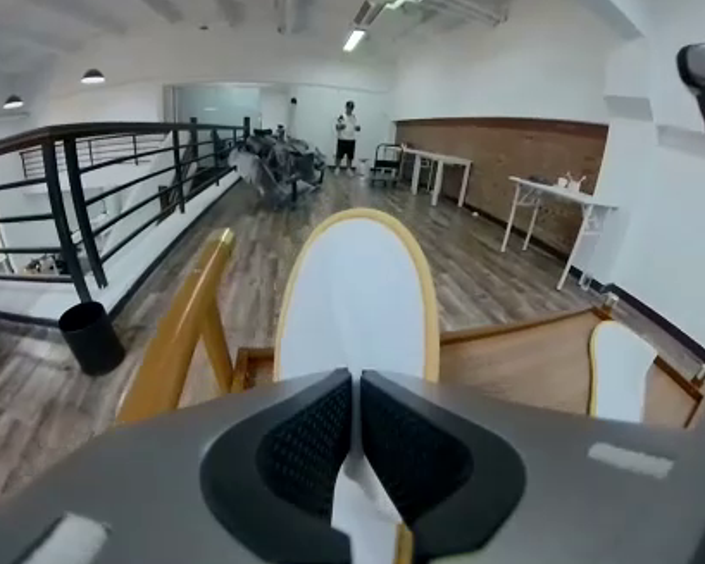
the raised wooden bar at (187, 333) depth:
145 mm
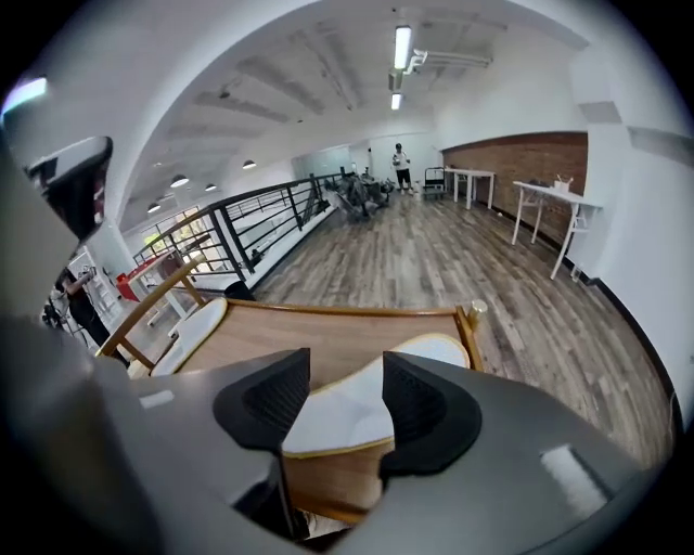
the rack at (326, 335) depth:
268 mm
